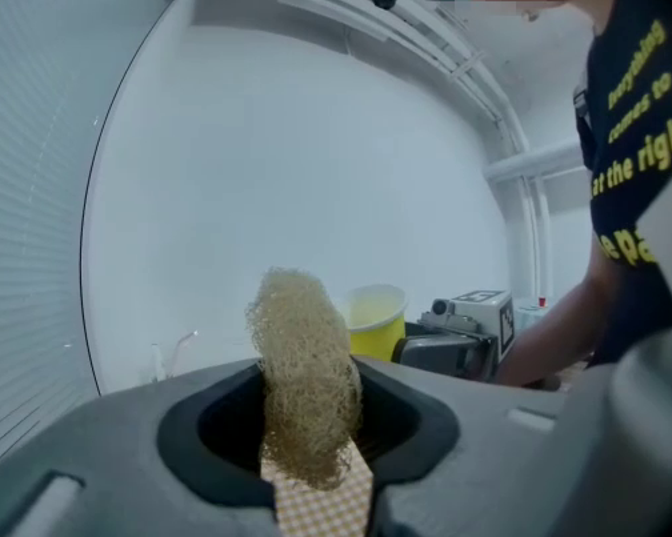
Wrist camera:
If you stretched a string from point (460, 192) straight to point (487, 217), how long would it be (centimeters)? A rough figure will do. 52 cm
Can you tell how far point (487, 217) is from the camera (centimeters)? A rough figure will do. 172 cm
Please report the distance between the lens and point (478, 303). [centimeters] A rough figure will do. 19 cm
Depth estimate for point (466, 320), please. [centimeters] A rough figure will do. 19 cm
